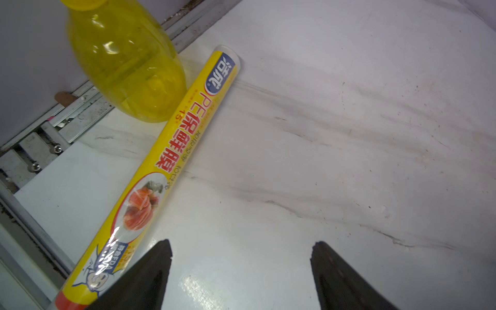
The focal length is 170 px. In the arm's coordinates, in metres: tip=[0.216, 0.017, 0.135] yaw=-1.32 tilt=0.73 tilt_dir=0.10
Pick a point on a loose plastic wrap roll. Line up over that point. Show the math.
Loose plastic wrap roll: at (166, 158)
Where the gripper would land: (231, 223)
Error right in the image ≈ -0.071 m
Error up in the image ≈ 0.065 m
Image right, in the arm's axes = (cos(yaw), sin(yaw)) = (cos(-1.32), sin(-1.32)) = (0.248, -0.969)
Image up, in the arm's axes = (-sin(yaw), cos(yaw)) = (0.969, 0.248)
Move = error right * image right + error up * image up = -0.071 * (0.248, -0.969) + 0.065 * (0.969, 0.248) = (0.045, 0.085) m
New position = tip + move = (0.216, 0.017) + (0.045, 0.085) = (0.261, 0.102) m
Length of the move = sqrt(0.045^2 + 0.085^2) = 0.096 m
Lined up to begin with (within 0.02 m)? 0.096 >= 0.02, so no
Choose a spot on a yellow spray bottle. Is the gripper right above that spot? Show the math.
Yellow spray bottle: at (126, 61)
Where the gripper would land: (231, 223)
Error right in the image ≈ -0.093 m
Error up in the image ≈ 0.127 m
Image right, in the arm's axes = (cos(yaw), sin(yaw)) = (cos(-1.32), sin(-1.32)) = (0.248, -0.969)
Image up, in the arm's axes = (-sin(yaw), cos(yaw)) = (0.969, 0.248)
Move = error right * image right + error up * image up = -0.093 * (0.248, -0.969) + 0.127 * (0.969, 0.248) = (0.100, 0.122) m
New position = tip + move = (0.216, 0.017) + (0.100, 0.122) = (0.316, 0.139) m
Length of the move = sqrt(0.100^2 + 0.122^2) = 0.158 m
Lined up (within 0.02 m)? 0.158 >= 0.02, so no
